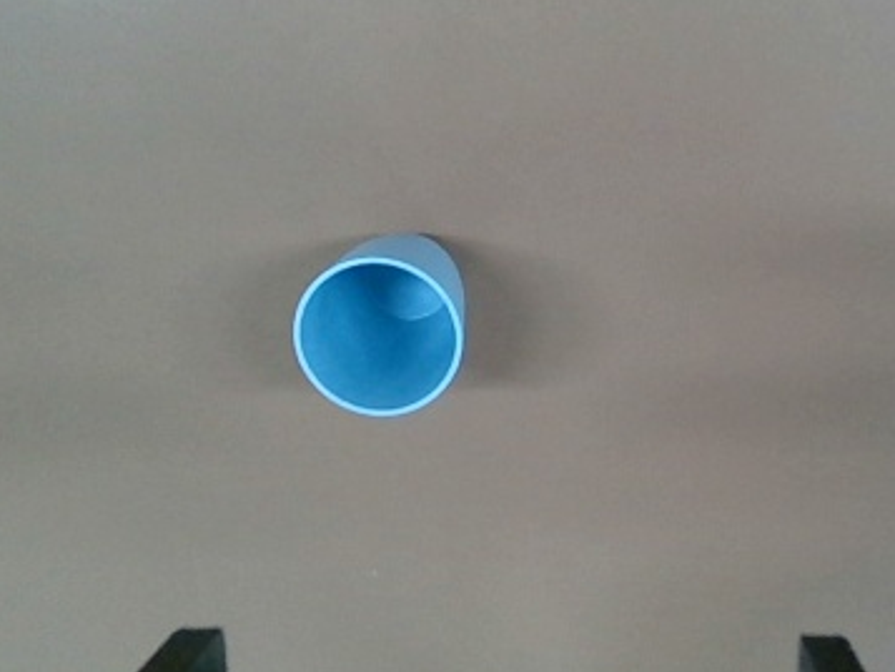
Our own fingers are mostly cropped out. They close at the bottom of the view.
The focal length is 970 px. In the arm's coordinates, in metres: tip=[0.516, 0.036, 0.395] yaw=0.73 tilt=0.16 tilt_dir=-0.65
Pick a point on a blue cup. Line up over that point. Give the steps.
Blue cup: at (382, 324)
Going straight down, the gripper lands at: (536, 221)
Gap right in the picture ≈ -0.088 m
Gap up in the picture ≈ -0.053 m
Picture right, in the arm's axes = (cos(yaw), sin(yaw)) = (cos(0.73), sin(0.73)) = (0.745, 0.667)
Picture up, in the arm's axes = (-sin(yaw), cos(yaw)) = (-0.667, 0.745)
Move = gap right × picture right + gap up × picture up = -0.088 × (0.745, 0.667) + (-0.053) × (-0.667, 0.745) = (-0.030, -0.098) m
Goal = tip + move = (0.516, 0.036) + (-0.030, -0.098) = (0.486, -0.062) m
Length of the move = √((-0.030)² + (-0.098)²) = 0.102 m
Lined up already (within 0.02 m)? 0.102 ≥ 0.02, so no
